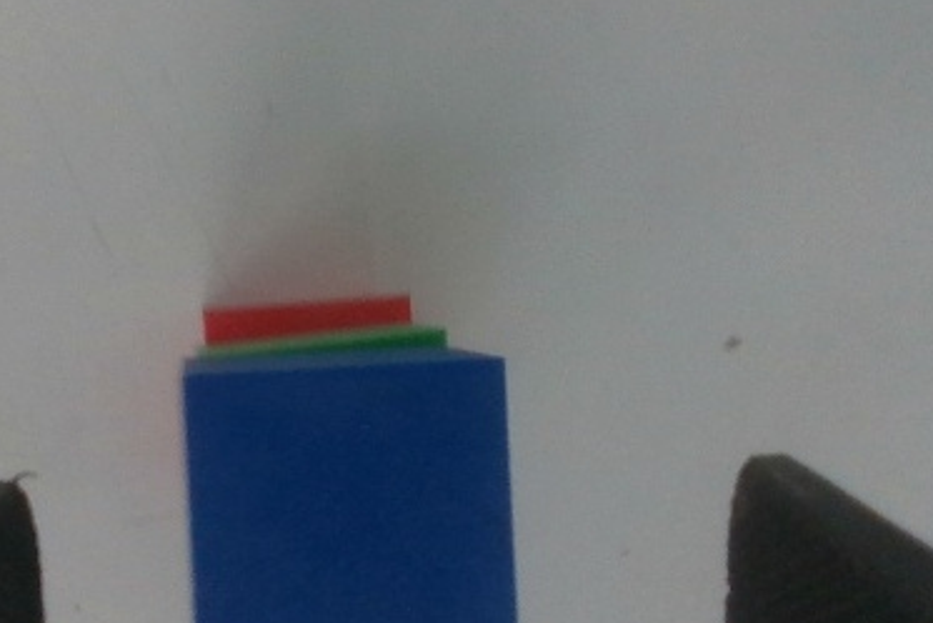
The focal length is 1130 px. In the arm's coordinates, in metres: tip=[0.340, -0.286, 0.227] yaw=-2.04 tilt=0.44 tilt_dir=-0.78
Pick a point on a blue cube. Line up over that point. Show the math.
Blue cube: at (351, 524)
Going straight down, the gripper lands at: (333, 460)
Gap right in the picture: about 0.002 m
Gap up in the picture: about -0.010 m
Picture right, in the arm's axes = (cos(yaw), sin(yaw)) = (cos(-2.04), sin(-2.04)) = (-0.452, -0.892)
Picture up, in the arm's axes = (-sin(yaw), cos(yaw)) = (0.892, -0.452)
Move = gap right * picture right + gap up * picture up = 0.002 * (-0.452, -0.892) + (-0.010) * (0.892, -0.452) = (-0.010, 0.003) m
Target = tip + move = (0.340, -0.286) + (-0.010, 0.003) = (0.330, -0.283) m
Length of the move = sqrt((-0.010)^2 + 0.003^2) = 0.010 m
Lined up to begin with (within 0.02 m)? 0.010 < 0.02, so yes
